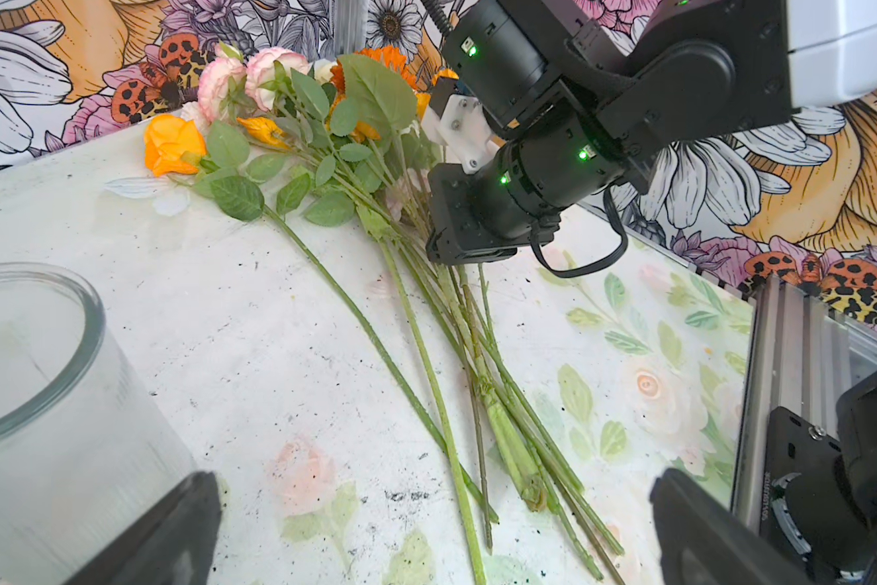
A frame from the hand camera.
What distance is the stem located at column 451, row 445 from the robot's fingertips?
Approximately 10.5 in.
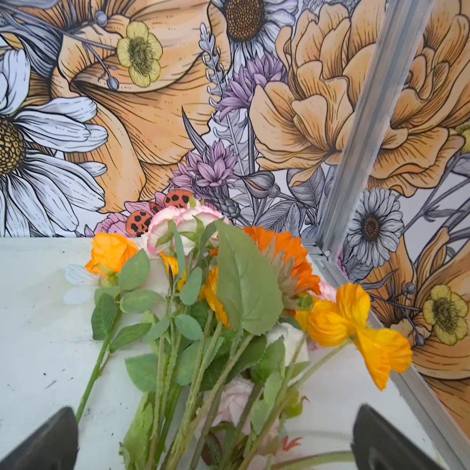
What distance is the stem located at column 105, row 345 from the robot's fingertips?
Approximately 9.1 in.
